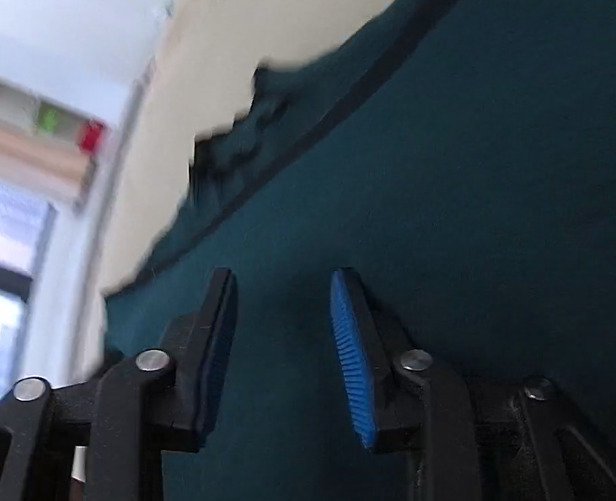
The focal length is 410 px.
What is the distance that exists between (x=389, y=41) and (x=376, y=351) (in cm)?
11.0

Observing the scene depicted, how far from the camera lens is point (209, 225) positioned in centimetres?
23.2

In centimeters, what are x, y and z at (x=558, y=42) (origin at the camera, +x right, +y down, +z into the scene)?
(6.5, -4.9, 8.2)

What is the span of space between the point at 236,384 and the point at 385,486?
8.3 centimetres

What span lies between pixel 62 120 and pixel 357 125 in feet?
7.693

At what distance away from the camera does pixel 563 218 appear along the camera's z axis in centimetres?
7.9

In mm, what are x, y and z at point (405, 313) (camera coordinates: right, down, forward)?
(26, 18, 111)

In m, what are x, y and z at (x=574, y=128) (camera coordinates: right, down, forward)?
(0.062, -0.025, 0.078)

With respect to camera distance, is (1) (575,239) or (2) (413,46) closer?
(1) (575,239)

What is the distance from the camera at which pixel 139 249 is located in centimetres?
36.8

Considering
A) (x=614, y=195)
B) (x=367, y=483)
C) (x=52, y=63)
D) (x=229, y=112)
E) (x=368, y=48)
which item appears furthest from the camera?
(x=52, y=63)

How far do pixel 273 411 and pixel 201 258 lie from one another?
11.7 centimetres

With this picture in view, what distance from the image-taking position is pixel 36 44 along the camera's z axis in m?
1.410

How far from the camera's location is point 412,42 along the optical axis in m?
0.126

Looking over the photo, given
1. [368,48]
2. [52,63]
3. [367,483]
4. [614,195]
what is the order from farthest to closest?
[52,63], [368,48], [367,483], [614,195]

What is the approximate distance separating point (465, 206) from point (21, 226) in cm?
252.1

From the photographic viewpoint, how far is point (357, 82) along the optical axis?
0.150 meters

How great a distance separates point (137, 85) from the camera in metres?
1.686

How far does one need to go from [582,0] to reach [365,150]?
0.087 metres

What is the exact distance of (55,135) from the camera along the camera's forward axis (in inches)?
78.25

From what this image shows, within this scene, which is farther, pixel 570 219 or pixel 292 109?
pixel 292 109

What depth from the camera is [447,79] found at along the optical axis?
0.370ft

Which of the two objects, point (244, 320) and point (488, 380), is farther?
point (244, 320)
